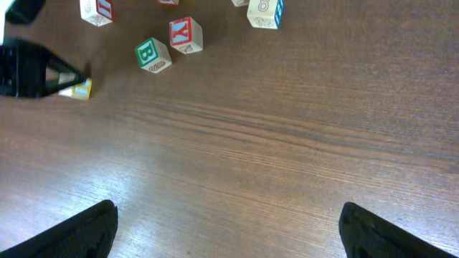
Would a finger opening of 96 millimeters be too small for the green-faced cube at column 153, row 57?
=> no
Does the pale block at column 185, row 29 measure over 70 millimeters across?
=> no
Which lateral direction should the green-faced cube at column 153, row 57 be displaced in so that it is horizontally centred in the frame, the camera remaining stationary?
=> right
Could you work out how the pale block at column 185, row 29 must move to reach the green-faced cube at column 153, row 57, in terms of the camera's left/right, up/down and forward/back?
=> 43 millimeters left, 29 millimeters down and 15 millimeters forward
